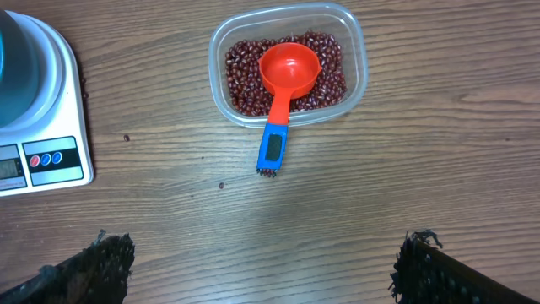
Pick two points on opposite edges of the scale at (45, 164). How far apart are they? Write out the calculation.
Physical span ~ 20.4 cm
Opposite edges: (46, 24), (46, 189)
Span in the image = 189 - 24 = 165 px
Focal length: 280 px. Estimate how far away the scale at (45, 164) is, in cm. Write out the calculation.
Depth = focal length * physical span / span in the image = 280 * 20.4 / 165 = 34.6 cm
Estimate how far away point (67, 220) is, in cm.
35.7
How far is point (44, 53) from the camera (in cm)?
31.6
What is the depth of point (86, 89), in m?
0.36
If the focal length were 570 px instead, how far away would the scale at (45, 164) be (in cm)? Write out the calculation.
Depth = focal length * physical span / span in the image = 570 * 20.4 / 165 = 70.5 cm
